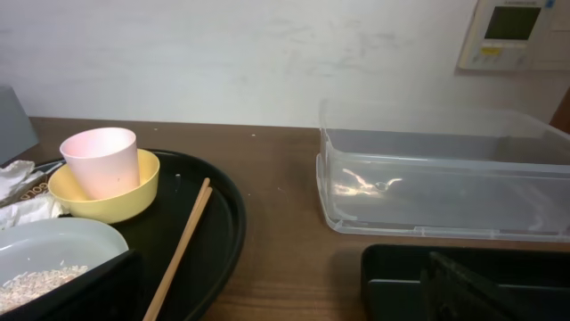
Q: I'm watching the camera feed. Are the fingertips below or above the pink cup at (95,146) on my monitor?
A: below
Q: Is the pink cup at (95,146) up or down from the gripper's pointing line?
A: down
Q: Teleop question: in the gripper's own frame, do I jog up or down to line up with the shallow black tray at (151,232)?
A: down
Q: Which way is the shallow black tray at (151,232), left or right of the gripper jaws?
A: left
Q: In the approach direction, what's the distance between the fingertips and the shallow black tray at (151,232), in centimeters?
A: ~19.6 cm
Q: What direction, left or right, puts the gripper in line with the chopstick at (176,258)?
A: left
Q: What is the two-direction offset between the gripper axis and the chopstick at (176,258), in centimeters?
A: left by 10.5 cm, then down by 13.4 cm
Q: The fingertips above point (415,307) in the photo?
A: yes
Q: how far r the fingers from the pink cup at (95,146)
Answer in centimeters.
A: ~34.6 cm
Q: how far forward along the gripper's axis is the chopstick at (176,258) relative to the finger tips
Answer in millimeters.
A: ~145 mm
